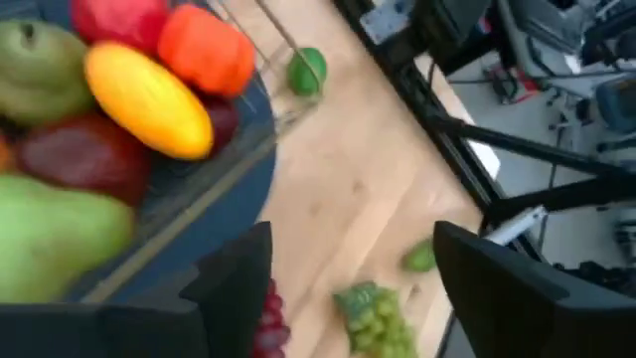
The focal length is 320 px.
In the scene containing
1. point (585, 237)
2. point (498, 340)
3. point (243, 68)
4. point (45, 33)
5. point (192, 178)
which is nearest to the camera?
point (498, 340)

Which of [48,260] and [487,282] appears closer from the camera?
[487,282]

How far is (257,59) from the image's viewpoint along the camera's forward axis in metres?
0.407

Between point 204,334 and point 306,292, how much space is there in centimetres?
31.8

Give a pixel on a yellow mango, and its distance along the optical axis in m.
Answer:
(149, 99), 0.216 m

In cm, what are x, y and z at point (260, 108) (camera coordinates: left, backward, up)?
(7.2, -38.9, 8.8)

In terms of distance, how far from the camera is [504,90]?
2.977 metres

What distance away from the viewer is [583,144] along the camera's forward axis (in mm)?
4147

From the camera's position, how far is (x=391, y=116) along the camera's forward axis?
539 mm

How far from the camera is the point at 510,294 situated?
0.068m

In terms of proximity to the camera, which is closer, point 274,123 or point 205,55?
point 205,55

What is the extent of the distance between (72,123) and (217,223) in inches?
5.85

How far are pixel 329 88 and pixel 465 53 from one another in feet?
4.573

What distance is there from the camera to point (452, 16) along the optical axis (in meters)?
0.462

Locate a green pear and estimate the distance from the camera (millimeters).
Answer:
[45,234], 165 millimeters

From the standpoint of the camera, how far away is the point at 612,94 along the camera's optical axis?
3.300m

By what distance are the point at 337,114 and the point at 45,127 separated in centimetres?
33.3

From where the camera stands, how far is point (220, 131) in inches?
11.46

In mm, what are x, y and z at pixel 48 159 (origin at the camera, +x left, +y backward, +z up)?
(169, -197, 14)
